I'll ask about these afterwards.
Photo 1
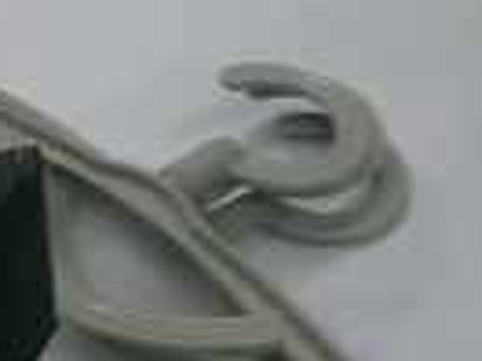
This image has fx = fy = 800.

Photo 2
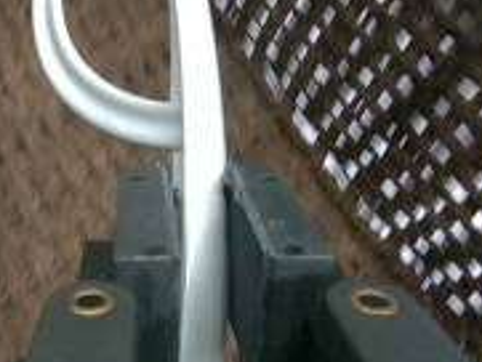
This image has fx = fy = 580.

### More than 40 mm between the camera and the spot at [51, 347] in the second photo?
yes

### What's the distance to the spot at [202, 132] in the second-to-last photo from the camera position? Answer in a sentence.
The spot at [202, 132] in the second-to-last photo appears at a camera distance of 310 mm.

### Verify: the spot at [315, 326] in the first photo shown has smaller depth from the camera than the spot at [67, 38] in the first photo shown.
yes

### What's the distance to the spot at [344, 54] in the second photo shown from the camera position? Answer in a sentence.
From the look of it, the spot at [344, 54] in the second photo shown is 229 mm from the camera.

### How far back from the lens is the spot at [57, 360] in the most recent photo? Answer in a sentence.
The distance between the camera and the spot at [57, 360] in the most recent photo comes out to 59 mm.

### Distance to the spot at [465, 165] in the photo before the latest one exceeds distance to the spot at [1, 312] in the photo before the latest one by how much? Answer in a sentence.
The range offset of the spot at [465, 165] in the photo before the latest one beyond the spot at [1, 312] in the photo before the latest one is 215 mm.

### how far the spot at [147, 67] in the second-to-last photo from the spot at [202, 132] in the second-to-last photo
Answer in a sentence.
Between the spot at [147, 67] in the second-to-last photo and the spot at [202, 132] in the second-to-last photo, the distance is 48 mm.

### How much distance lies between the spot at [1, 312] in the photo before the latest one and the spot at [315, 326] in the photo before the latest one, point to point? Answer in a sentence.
The estimated distance from the spot at [315, 326] in the photo before the latest one to the spot at [1, 312] in the photo before the latest one is 153 mm.

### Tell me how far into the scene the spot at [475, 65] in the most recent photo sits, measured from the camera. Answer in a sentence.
The spot at [475, 65] in the most recent photo has a depth from the camera of 193 mm.

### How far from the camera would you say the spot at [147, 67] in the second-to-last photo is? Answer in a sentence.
The picture puts the spot at [147, 67] in the second-to-last photo at a depth of 339 mm.

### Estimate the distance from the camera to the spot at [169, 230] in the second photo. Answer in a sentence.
The range from the camera to the spot at [169, 230] in the second photo is 85 mm.

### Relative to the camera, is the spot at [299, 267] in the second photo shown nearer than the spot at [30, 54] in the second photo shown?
yes

